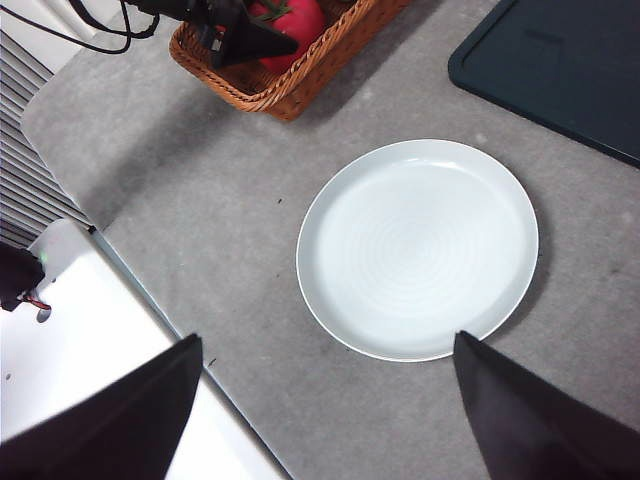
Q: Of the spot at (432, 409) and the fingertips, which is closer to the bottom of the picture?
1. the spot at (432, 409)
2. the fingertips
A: 1
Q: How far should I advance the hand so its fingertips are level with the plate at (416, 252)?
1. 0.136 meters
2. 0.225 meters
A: 2
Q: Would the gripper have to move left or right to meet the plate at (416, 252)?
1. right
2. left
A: 1
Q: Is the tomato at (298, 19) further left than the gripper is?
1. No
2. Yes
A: 2
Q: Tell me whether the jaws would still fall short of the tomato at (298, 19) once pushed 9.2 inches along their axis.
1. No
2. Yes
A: 2
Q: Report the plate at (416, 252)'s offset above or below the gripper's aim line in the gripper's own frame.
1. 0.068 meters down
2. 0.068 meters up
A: 1
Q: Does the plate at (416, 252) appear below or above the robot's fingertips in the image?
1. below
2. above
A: 2
